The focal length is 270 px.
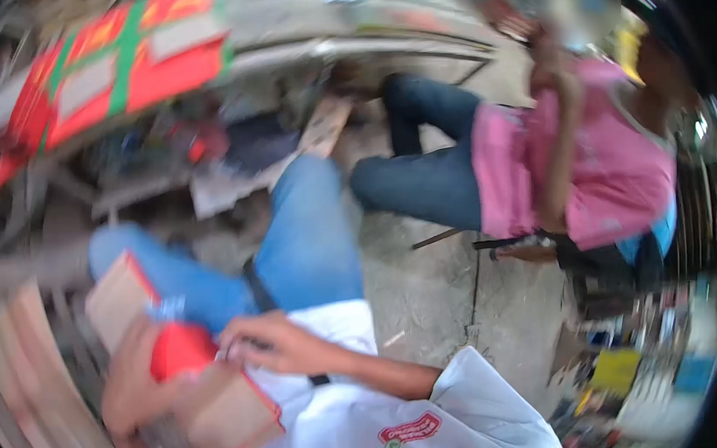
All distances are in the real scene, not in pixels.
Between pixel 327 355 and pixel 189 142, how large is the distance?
0.612 m

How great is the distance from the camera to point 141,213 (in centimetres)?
82.8

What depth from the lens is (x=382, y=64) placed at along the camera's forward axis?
825 millimetres

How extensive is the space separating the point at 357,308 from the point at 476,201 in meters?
0.367

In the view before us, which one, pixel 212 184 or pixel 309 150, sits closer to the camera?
pixel 212 184

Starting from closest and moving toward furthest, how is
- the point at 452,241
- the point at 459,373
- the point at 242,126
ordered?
1. the point at 459,373
2. the point at 242,126
3. the point at 452,241

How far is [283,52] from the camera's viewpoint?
0.415 m

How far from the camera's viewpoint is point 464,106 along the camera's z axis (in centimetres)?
65.5

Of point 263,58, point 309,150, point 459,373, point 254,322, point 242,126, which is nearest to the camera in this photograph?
point 254,322

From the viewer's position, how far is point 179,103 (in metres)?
0.538

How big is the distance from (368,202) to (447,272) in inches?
29.93

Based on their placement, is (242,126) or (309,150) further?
(309,150)

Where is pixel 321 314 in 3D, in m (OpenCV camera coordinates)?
(-0.054, 0.133, 0.376)

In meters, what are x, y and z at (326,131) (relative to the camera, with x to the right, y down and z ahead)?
(-0.088, -0.267, 0.738)

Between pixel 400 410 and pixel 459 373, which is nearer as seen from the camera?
pixel 400 410

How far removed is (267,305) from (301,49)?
467 millimetres

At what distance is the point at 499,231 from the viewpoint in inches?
23.47

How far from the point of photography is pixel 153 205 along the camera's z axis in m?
0.857

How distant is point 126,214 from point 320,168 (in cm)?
93.3

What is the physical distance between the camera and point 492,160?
1.781 feet

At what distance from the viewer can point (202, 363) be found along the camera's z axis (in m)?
0.206

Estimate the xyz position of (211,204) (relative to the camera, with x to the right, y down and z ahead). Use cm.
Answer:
(-36.5, -5.3, 59.8)

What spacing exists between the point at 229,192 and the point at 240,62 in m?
0.336
